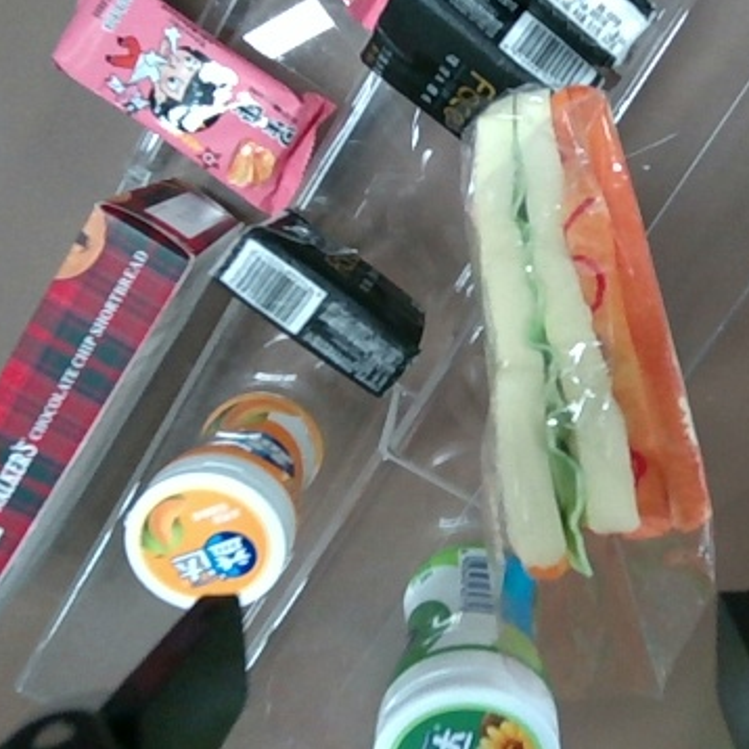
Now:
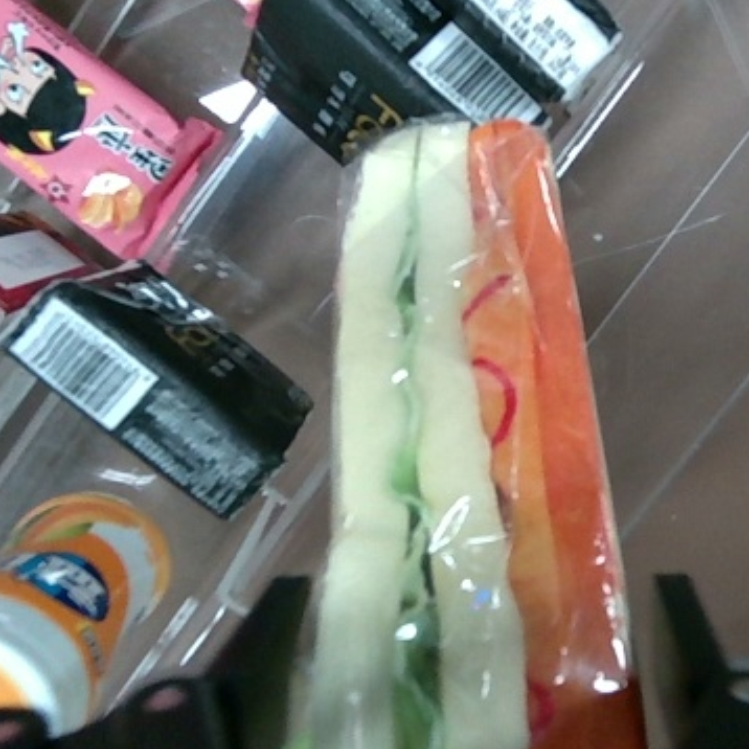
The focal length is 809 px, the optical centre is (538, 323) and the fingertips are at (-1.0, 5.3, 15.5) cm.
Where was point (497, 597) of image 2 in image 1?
[607, 401]
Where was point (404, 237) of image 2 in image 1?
[514, 176]
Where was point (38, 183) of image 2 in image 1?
[195, 154]
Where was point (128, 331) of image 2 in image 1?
[302, 261]
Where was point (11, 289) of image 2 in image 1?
[192, 238]
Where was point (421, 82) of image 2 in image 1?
[509, 60]
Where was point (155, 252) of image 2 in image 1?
[297, 202]
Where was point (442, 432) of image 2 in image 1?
[559, 304]
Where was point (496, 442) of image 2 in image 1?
[595, 309]
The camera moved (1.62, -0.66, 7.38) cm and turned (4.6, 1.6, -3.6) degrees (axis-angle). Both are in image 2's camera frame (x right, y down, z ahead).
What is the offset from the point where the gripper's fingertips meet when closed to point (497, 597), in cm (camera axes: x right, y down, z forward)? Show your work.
Match in image 1: (607, 401)
Lens distortion: small
With the camera's turn undone = (607, 401) rotated by (-4.6, -1.6, 3.6) degrees = (578, 470)
Parallax in y = 470 − 597 = -127 px
Pixels from centre = 470 − 323 = 147 px
Depth = (focal length × move down − pixels from centre × move ahead) ÷ parallax = (809 × (-0.66) − 147 × 7.38) ÷ (-127) = (-533.94 − 1084.86) ÷ (-127) = -1618.8 ÷ (-127) = 12.7 cm
Right of the camera = (x − centre x) × depth ÷ focal length = (497 − 538) × 12.7 ÷ 809 = -0.6 cm
Down from the camera = (y − centre y) × depth ÷ focal length = (597 − 323) × 12.7 ÷ 809 = 4.3 cm
From the fingertips = (right, down, depth) − fingertips = (-0.6, 4.3, 12.7) − (-1.0, 5.3, 15.5) = (0.4, -1.0, -2.8) cm
Between the fingers? maybe
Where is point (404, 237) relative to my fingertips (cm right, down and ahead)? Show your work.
Match in image 1: (514, 176)
Lens distortion: small
With the camera's turn undone = (514, 176) rotated by (-4.6, -1.6, 3.6) degrees = (499, 240)
Parallax in x = 499 − 404 = 95 px
Pixels from centre = 499 − 538 = -39 px
Depth = (focal length × move right − pixels from centre × move ahead) ÷ parallax = (809 × 1.62 − (-39) × 7.38) ÷ 95 = (1310.58 − (-287.82)) ÷ 95 = 1598.4 ÷ 95 = 16.8 cm
Right of the camera = (x − centre x) × depth ÷ focal length = (404 − 538) × 16.8 ÷ 809 = -2.8 cm
Down from the camera = (y − centre y) × depth ÷ focal length = (237 − 323) × 16.8 ÷ 809 = -1.8 cm
From the fingertips = (right, down, depth) − fingertips = (-2.8, -1.8, 16.8) − (-1.0, 5.3, 15.5) = (-1.8, -7.1, 1.3) cm
Between the fingers? no
